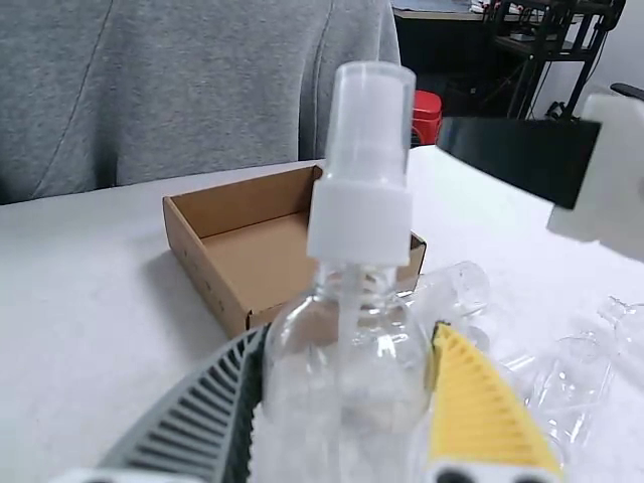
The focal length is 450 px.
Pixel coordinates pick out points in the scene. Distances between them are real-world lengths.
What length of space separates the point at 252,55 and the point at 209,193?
157 millimetres

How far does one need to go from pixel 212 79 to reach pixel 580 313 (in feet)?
1.294

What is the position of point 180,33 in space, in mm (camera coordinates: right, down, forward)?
(-129, -189, 413)

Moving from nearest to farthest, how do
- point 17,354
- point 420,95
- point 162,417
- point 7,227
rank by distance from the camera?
1. point 162,417
2. point 17,354
3. point 7,227
4. point 420,95

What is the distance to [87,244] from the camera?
1.331 ft

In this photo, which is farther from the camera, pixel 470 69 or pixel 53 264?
pixel 470 69

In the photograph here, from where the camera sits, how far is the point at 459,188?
21.29 inches

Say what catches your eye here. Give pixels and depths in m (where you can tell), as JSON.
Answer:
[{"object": "clear bottle", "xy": [347, 377]}, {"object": "box", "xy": [267, 253], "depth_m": 0.409}]

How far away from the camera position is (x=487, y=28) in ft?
6.209

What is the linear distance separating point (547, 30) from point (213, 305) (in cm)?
174.5

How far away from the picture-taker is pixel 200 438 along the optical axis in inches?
3.29

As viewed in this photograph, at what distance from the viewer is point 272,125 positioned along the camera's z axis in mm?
512

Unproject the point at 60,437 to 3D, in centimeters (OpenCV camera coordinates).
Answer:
(-14.9, 11.0, 25.8)

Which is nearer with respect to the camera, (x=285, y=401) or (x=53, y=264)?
(x=285, y=401)

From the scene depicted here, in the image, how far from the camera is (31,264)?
14.95 inches

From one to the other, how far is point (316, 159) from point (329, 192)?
49.7 cm

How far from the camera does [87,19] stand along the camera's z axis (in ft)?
1.238

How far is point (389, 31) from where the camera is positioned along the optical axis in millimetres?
537
